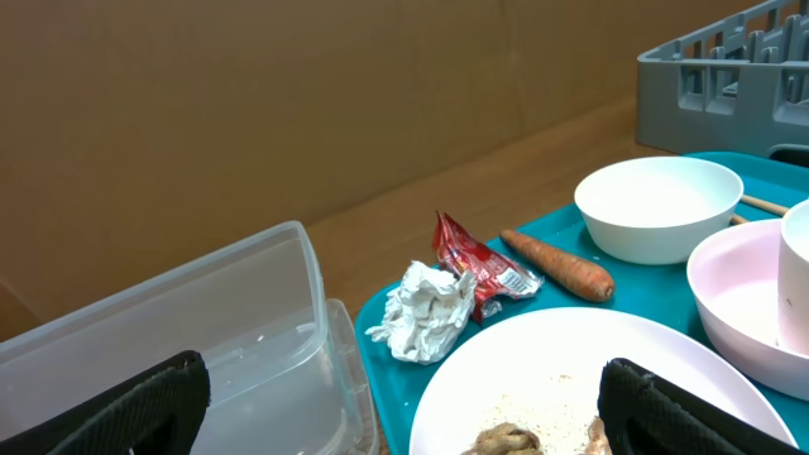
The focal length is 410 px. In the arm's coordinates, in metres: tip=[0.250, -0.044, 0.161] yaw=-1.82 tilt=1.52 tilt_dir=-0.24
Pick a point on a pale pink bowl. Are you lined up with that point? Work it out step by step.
Pale pink bowl: at (735, 258)
Spot straight below the gripper: below the picture
Error right in the picture ≈ 0.190 m
Error up in the picture ≈ 0.160 m
Picture right, in the arm's axes = (cos(yaw), sin(yaw)) = (cos(-1.82), sin(-1.82)) = (-0.247, -0.969)
Picture up, in the arm's axes = (-sin(yaw), cos(yaw)) = (0.969, -0.247)
Move = error right * picture right + error up * picture up = 0.190 * (-0.247, -0.969) + 0.160 * (0.969, -0.247) = (0.108, -0.224) m
Target = tip + move = (0.250, -0.044) + (0.108, -0.224) = (0.358, -0.268) m
Distance to move = sqrt(0.108^2 + (-0.224)^2) = 0.249 m
Lined up (within 0.02 m)? 0.249 >= 0.02, so no
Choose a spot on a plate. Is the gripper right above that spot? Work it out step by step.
Plate: at (549, 345)
Spot straight below the gripper: below the picture
Error right in the picture ≈ 0.058 m
Error up in the picture ≈ 0.142 m
Picture right, in the arm's axes = (cos(yaw), sin(yaw)) = (cos(-1.82), sin(-1.82)) = (-0.247, -0.969)
Picture up, in the arm's axes = (-sin(yaw), cos(yaw)) = (0.969, -0.247)
Move = error right * picture right + error up * picture up = 0.058 * (-0.247, -0.969) + 0.142 * (0.969, -0.247) = (0.123, -0.091) m
Target = tip + move = (0.250, -0.044) + (0.123, -0.091) = (0.373, -0.135) m
Distance to move = sqrt(0.123^2 + (-0.091)^2) = 0.153 m
Lined up (within 0.02 m)? 0.153 >= 0.02, so no
